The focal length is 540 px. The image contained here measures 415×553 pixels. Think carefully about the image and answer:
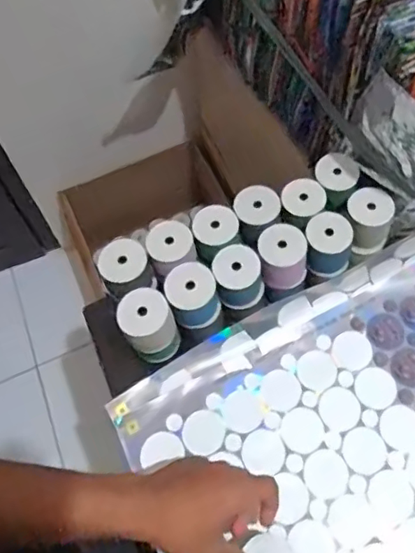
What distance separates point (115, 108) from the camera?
1.266 meters

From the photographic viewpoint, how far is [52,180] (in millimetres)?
1438

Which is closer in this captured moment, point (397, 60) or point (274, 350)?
point (397, 60)

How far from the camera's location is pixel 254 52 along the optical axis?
2.671 feet

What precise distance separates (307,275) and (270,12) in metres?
0.382

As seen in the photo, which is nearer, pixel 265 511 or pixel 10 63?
pixel 265 511

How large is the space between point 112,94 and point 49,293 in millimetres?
663

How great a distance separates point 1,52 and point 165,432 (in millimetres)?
842

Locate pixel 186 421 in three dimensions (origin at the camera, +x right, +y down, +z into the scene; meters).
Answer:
(-0.023, 0.168, 0.668)

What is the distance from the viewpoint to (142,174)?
143.3 cm

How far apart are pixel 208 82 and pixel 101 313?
674mm

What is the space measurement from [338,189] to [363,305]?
15.9 cm

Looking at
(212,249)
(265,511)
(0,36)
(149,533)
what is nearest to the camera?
(149,533)

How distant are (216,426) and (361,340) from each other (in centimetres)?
21.0

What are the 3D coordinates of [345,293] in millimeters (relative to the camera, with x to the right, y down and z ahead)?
(182, 21, 708)

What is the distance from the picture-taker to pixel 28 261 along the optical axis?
1643 mm

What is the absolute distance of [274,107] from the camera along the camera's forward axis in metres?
0.837

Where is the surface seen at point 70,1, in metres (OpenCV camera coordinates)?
(-0.335, -0.669, 1.262)

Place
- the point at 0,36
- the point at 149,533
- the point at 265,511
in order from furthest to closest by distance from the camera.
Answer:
1. the point at 0,36
2. the point at 265,511
3. the point at 149,533

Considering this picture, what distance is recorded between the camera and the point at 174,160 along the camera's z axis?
4.596ft

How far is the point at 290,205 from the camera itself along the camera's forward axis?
0.651 m

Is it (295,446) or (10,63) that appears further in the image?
(10,63)

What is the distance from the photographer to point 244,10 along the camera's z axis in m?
0.796
